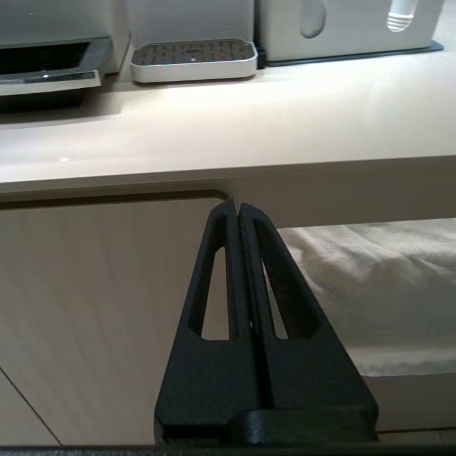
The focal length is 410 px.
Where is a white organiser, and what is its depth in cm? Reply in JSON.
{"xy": [191, 35], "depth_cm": 64.4}
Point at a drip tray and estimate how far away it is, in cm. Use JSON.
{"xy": [47, 67], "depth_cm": 52.5}
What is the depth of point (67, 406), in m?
0.832
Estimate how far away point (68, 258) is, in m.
0.525
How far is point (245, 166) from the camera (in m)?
0.447
